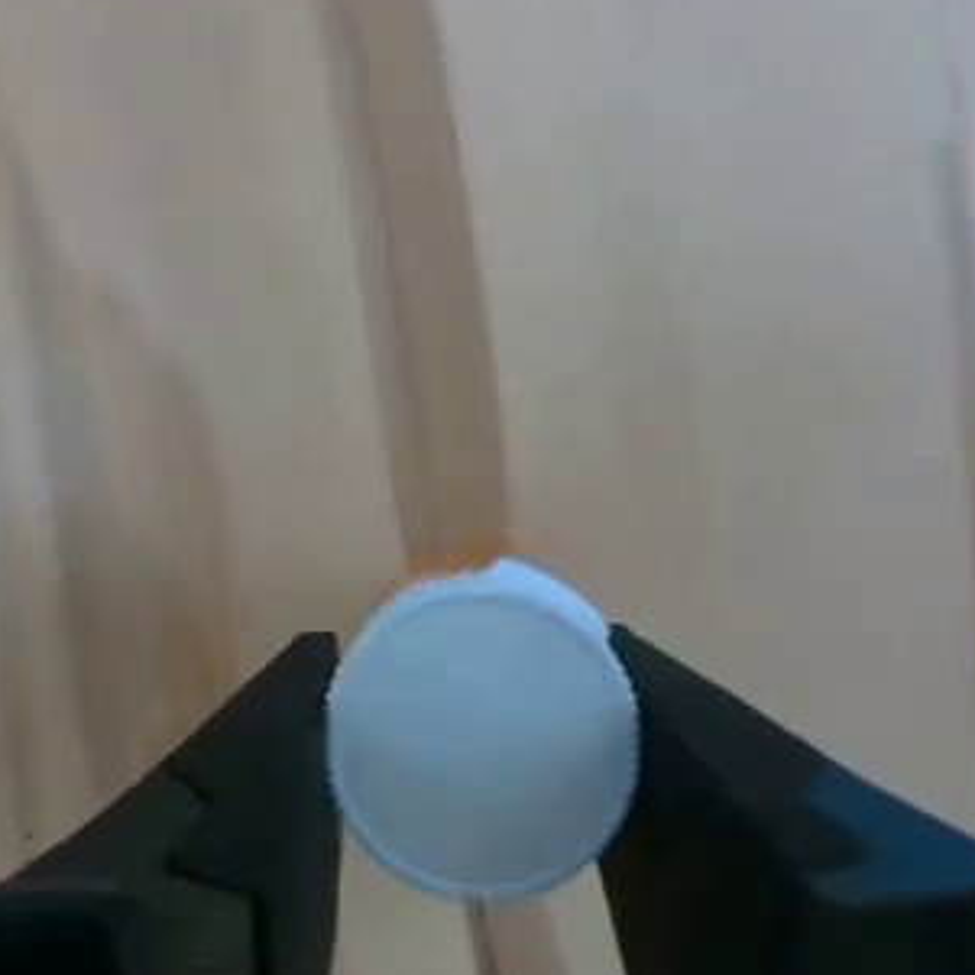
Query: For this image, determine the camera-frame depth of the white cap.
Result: 78 millimeters.
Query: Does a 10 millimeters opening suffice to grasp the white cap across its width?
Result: No.
